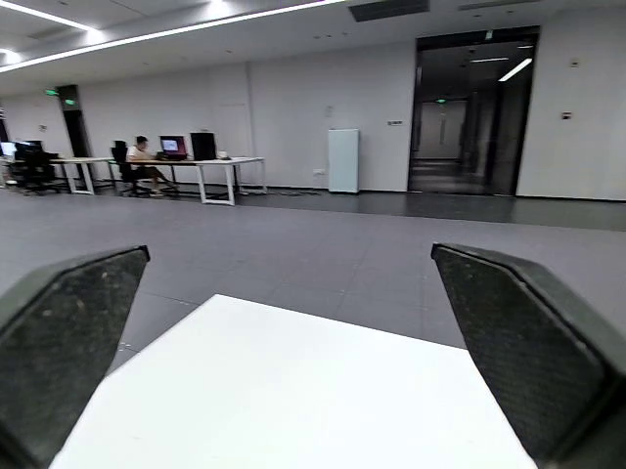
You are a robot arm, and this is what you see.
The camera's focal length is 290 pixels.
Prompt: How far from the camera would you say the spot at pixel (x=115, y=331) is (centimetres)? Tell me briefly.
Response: Somewhere near 8.2 centimetres.

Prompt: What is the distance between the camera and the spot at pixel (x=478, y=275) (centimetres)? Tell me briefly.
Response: Maybe 7.5 centimetres.

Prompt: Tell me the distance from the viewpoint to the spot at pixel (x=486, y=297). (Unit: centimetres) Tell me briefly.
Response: Close to 7.3 centimetres.

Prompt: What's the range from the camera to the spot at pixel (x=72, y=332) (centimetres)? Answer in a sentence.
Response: I'd say 6.6 centimetres.

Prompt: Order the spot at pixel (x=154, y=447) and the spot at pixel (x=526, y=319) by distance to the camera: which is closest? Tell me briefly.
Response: the spot at pixel (x=526, y=319)

